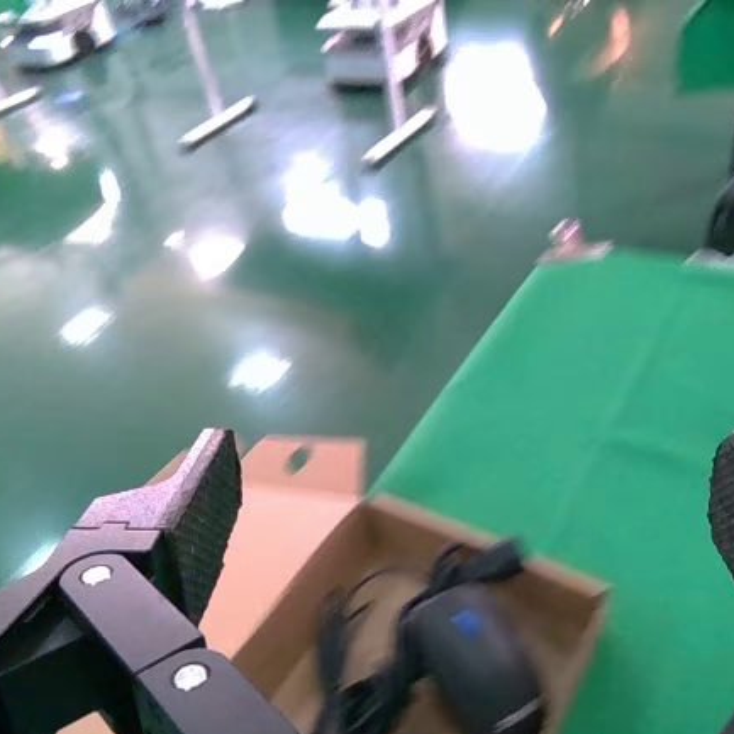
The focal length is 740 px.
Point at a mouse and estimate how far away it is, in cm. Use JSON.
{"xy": [467, 643], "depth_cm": 40.0}
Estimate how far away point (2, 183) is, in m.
2.843
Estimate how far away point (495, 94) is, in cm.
310.7
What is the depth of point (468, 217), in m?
2.330
